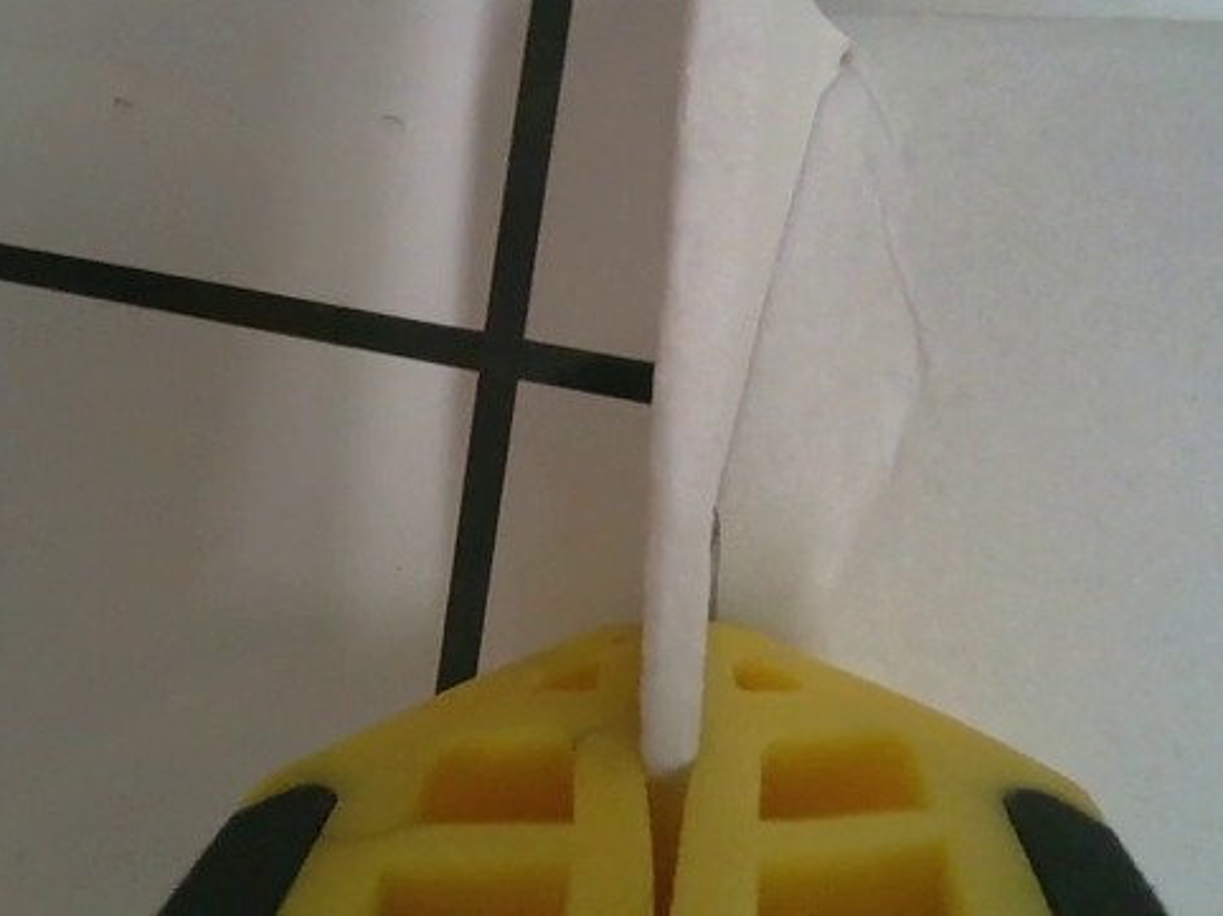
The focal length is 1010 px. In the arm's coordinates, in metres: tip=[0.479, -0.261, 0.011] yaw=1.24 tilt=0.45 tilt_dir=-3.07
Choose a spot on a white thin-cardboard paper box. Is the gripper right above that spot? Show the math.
White thin-cardboard paper box: at (1051, 402)
Where the gripper would land: (651, 669)
Error right in the image ≈ 0.035 m
Error up in the image ≈ 0.027 m
Image right, in the arm's axes = (cos(yaw), sin(yaw)) = (cos(1.24), sin(1.24)) = (0.325, 0.946)
Image up, in the arm's axes = (-sin(yaw), cos(yaw)) = (-0.946, 0.325)
Move = error right · image right + error up · image up = 0.035 · (0.325, 0.946) + 0.027 · (-0.946, 0.325) = (-0.014, 0.042) m
New position = tip + move = (0.479, -0.261) + (-0.014, 0.042) = (0.465, -0.219) m
Length of the move = √((-0.014)² + 0.042²) = 0.044 m
Lined up (within 0.02 m)? 0.044 ≥ 0.02, so no
